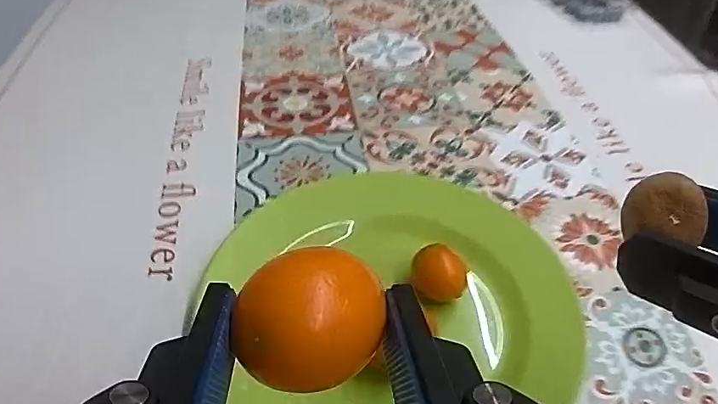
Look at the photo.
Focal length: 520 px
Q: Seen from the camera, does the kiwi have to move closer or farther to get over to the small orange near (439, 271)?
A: farther
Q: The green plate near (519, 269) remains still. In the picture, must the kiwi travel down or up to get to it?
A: down
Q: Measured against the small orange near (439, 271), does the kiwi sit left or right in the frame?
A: right
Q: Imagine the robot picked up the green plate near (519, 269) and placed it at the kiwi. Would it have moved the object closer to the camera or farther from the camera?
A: closer
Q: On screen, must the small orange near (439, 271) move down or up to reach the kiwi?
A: up
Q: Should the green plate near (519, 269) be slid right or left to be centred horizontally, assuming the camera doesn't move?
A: left
